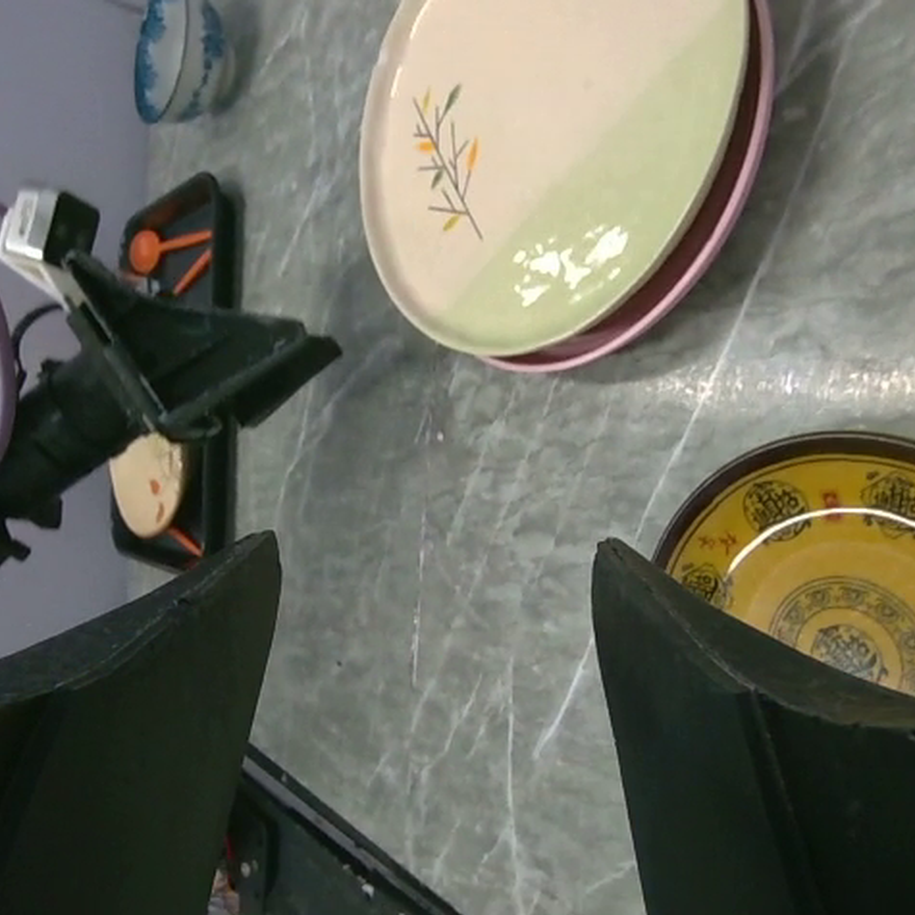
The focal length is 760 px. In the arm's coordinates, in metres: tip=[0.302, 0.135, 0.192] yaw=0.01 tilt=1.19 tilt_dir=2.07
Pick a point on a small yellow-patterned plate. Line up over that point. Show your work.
Small yellow-patterned plate: pixel (867, 588)
Going straight down, the gripper lands at: (822, 537)
Offset right in the image: about 0.014 m
Offset up in the image: about -0.016 m
Image right, in the arm's axes = (cos(yaw), sin(yaw)) = (cos(0.01), sin(0.01)) = (1.000, 0.010)
Image up, in the arm's axes = (-sin(yaw), cos(yaw)) = (-0.010, 1.000)
Move = offset right * image right + offset up * image up = 0.014 * (1.000, 0.010) + (-0.016) * (-0.010, 1.000) = (0.014, -0.016) m
Target = tip + move = (0.302, 0.135) + (0.014, -0.016) = (0.316, 0.119) m
Distance to move = sqrt(0.014^2 + (-0.016)^2) = 0.021 m
Lined up already (within 0.02 m)? 0.021 >= 0.02, so no
